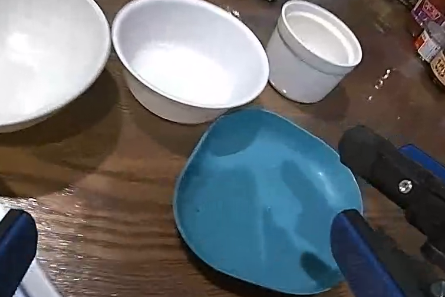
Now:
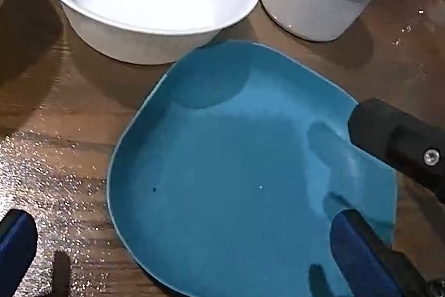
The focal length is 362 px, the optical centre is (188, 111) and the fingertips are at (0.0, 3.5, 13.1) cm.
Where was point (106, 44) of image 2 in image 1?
[159, 108]
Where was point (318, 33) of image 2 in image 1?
[306, 97]
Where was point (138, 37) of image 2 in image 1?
[187, 108]
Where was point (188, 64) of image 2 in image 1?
[220, 126]
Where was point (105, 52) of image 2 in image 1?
[156, 112]
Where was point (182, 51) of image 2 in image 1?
[214, 115]
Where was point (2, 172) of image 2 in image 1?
[87, 199]
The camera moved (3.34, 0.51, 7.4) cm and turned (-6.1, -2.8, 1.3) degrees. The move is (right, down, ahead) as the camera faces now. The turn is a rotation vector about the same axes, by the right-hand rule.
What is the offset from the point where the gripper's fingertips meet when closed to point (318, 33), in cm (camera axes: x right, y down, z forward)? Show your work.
Match in image 1: (306, 97)
Lens distortion: too large to triangulate
Depth: about 23.1 cm
Right of the camera: about 8.9 cm
Down from the camera: about -5.2 cm
Offset = (right, down, depth) - fingertips = (8.9, -5.2, 23.1) - (0.0, 3.5, 13.1) = (8.9, -8.7, 10.0) cm
Between the fingers? no
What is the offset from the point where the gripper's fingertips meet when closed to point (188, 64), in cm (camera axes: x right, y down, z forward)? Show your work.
Match in image 1: (220, 126)
Lens distortion: small
Without the rotation = (220, 126) rotated by (6.1, 2.8, -1.3) degrees = (238, 86)
Shift in x = 238 - 188 = 50 px
Pixels from centre = 238 - 188 = 50 px
Depth = (focal length * move right - pixels from centre * move ahead) / shift = (362 * 3.34 - 50 * 7.4) / 50 = (1209.08 - 370) / 50 = 839.08 / 50 = 16.8 cm
Right of the camera = (x - centre x) * depth / focal length = (188 - 188) * 16.8 / 362 = 0.0 cm
Down from the camera = (y - centre y) * depth / focal length = (64 - 111) * 16.8 / 362 = -2.2 cm
Offset = (right, down, depth) - fingertips = (0.0, -2.2, 16.8) - (0.0, 3.5, 13.1) = (0.0, -5.7, 3.7) cm
Between the fingers? no
